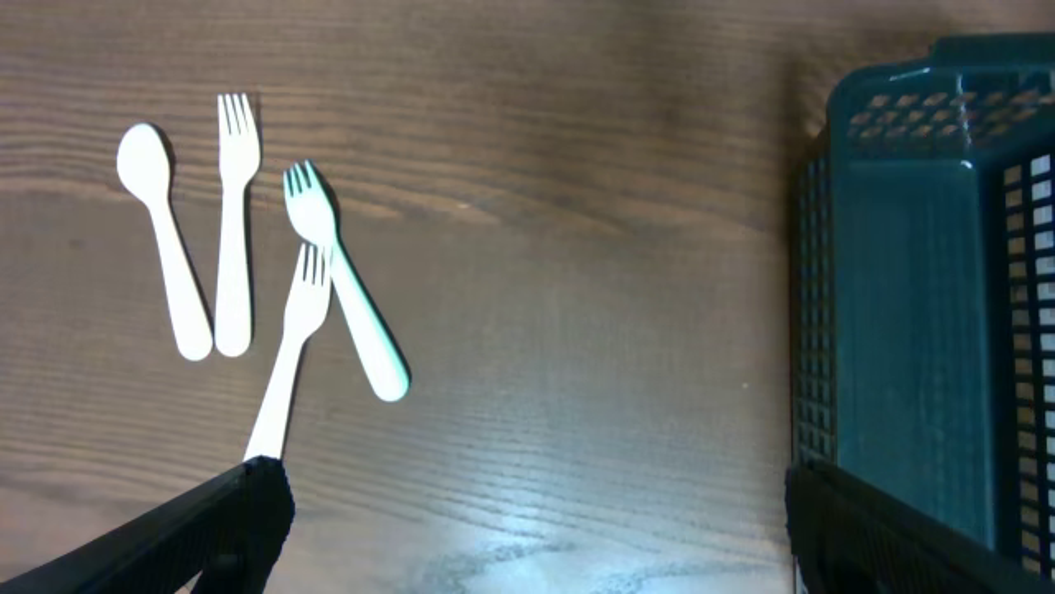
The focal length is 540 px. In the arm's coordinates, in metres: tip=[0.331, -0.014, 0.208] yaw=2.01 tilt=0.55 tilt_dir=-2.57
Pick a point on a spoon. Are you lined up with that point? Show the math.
Spoon: pixel (144, 174)
Where the gripper would land: (558, 391)
Offset right in the image ≈ -0.271 m
Offset up in the image ≈ 0.135 m
Image right, in the arm's axes = (cos(yaw), sin(yaw)) = (cos(2.01), sin(2.01)) = (-0.425, 0.905)
Image up, in the arm's axes = (-sin(yaw), cos(yaw)) = (-0.905, -0.425)
Move = offset right × image right + offset up × image up = -0.271 × (-0.425, 0.905) + 0.135 × (-0.905, -0.425) = (-0.007, -0.303) m
New position = tip + move = (0.331, -0.014) + (-0.007, -0.303) = (0.324, -0.317) m
Distance to move = √((-0.007)² + (-0.303)²) = 0.303 m
Lined up (within 0.02 m)? 0.303 ≥ 0.02, so no
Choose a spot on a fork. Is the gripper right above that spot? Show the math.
Fork: pixel (239, 141)
Where the gripper would land: (558, 391)
Offset right in the image ≈ -0.206 m
Offset up in the image ≈ 0.155 m
Image right, in the arm's axes = (cos(yaw), sin(yaw)) = (cos(2.01), sin(2.01)) = (-0.425, 0.905)
Image up, in the arm's axes = (-sin(yaw), cos(yaw)) = (-0.905, -0.425)
Move = offset right × image right + offset up × image up = -0.206 × (-0.425, 0.905) + 0.155 × (-0.905, -0.425) = (-0.053, -0.252) m
New position = tip + move = (0.331, -0.014) + (-0.053, -0.252) = (0.278, -0.266) m
Distance to move = √((-0.053)² + (-0.252)²) = 0.258 m
Lined up (within 0.02 m)? 0.258 ≥ 0.02, so no
